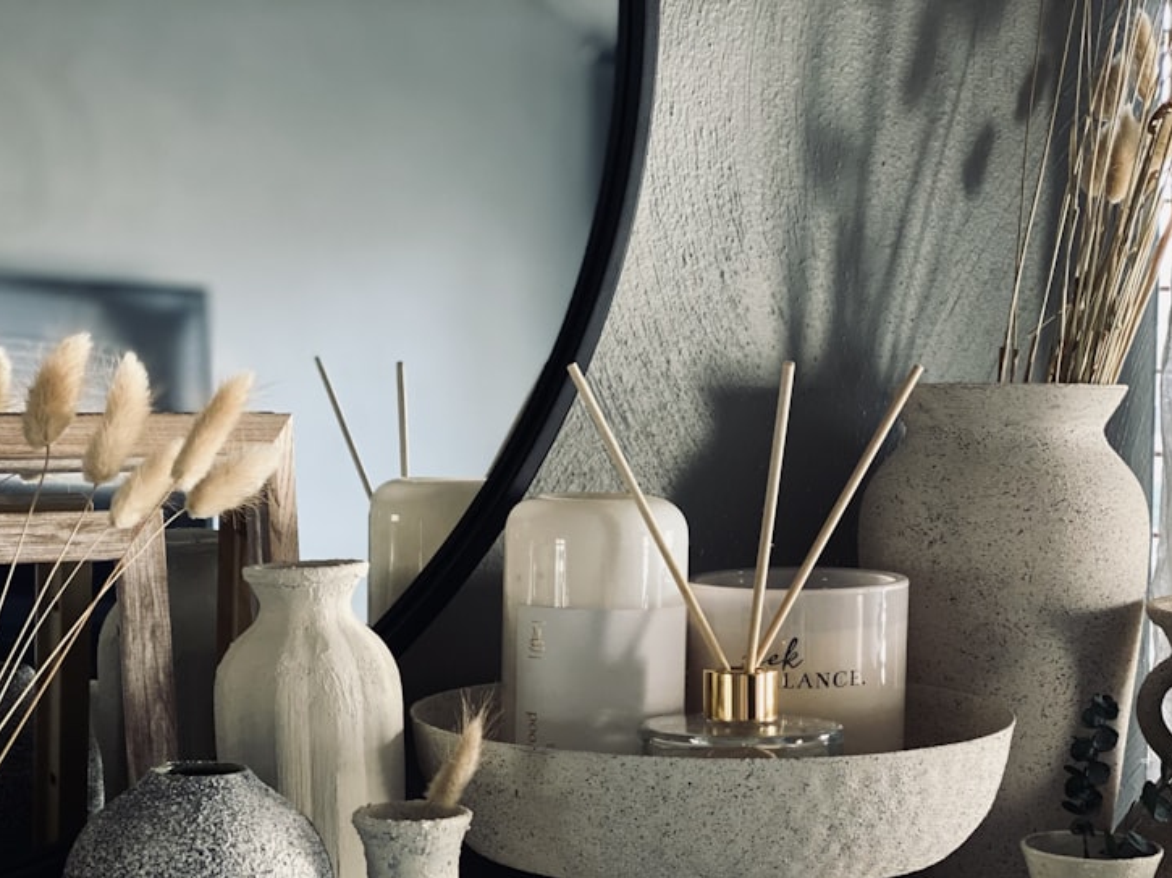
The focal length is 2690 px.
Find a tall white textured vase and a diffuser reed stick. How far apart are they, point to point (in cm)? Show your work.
Tall white textured vase: pixel (1011, 616), depth ≈ 126.4 cm
Diffuser reed stick: pixel (647, 514), depth ≈ 113.3 cm
Gap across the image ≈ 17.9 cm
Depth gap = 126.4 - 113.3 = 13.1 cm
Straight-line distance = √(gap across the image² + depth gap²) = √(17.9² + 13.1²) = 22.2 cm
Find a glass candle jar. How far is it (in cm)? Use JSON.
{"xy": [592, 620], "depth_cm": 114.7}
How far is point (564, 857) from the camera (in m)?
1.109
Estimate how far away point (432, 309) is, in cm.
123.5
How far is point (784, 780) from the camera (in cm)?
108.2
